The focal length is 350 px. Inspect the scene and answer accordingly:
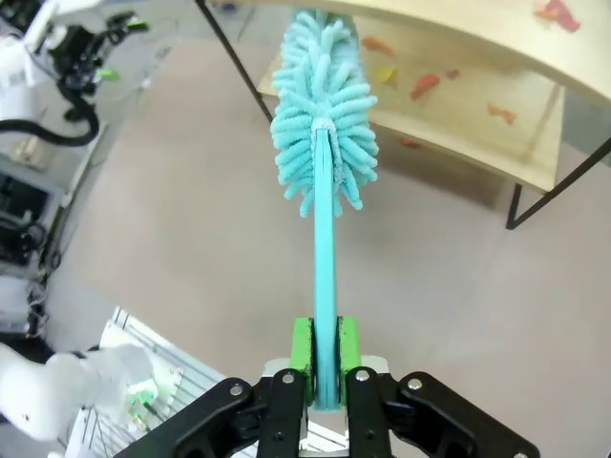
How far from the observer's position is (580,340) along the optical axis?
41.3cm

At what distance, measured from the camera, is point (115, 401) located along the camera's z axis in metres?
0.58

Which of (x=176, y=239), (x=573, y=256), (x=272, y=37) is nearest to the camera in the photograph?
(x=573, y=256)

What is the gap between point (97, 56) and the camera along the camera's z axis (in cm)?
39.7

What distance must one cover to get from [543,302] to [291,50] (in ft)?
1.65

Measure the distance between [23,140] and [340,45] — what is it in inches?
110.61

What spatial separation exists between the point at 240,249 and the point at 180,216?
0.451 ft

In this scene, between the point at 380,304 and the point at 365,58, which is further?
the point at 380,304

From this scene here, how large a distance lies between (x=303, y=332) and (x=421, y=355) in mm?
404

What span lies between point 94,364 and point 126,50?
2.36 meters

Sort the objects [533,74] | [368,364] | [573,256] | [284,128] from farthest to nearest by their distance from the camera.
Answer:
[573,256], [533,74], [284,128], [368,364]

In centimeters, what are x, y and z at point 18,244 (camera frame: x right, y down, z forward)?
(-168.1, 4.1, 153.7)

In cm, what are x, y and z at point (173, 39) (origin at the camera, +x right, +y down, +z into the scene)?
(-86.9, -131.7, 191.7)

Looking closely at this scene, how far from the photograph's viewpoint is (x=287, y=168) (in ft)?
0.66

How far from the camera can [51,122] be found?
206.5 centimetres

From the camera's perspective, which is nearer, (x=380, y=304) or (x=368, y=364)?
(x=368, y=364)

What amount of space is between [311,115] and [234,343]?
438 mm

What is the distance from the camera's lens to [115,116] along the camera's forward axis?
6.139ft

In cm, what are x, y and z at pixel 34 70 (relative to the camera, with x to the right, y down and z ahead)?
(-42.7, -26.6, 37.9)

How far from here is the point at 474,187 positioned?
0.50 m

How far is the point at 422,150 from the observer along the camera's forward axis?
53.4 centimetres

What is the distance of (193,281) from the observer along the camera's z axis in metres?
0.57
